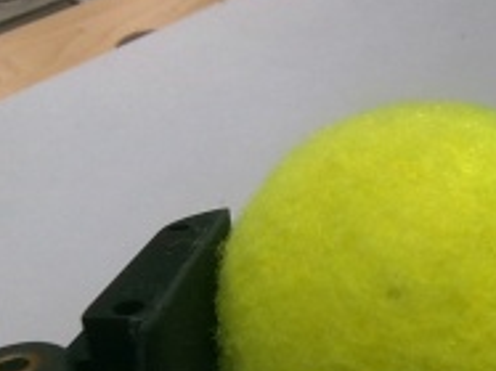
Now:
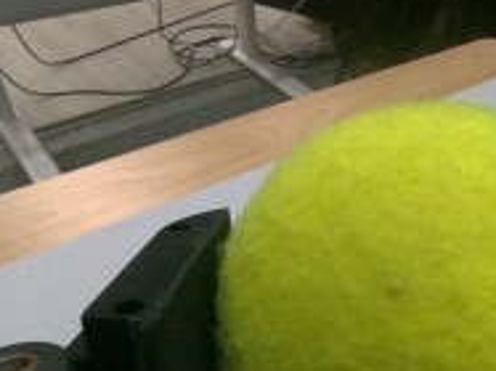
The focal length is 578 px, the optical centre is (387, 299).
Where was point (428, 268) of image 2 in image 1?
moved
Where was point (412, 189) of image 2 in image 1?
moved
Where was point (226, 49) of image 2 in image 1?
out of view
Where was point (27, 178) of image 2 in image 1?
out of view
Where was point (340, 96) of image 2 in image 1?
[103, 10]
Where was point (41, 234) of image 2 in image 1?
out of view
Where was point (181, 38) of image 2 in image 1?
out of view
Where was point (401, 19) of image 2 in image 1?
out of view
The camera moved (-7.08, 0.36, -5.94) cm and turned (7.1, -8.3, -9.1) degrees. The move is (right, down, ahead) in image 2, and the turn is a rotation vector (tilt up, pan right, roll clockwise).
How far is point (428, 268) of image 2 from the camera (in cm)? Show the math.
Same point in image 1: it moved, so can't triangulate
Estimated depth ~ 5.9 cm
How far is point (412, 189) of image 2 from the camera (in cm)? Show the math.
Same point in image 1: it moved, so can't triangulate
Estimated depth ~ 6.2 cm
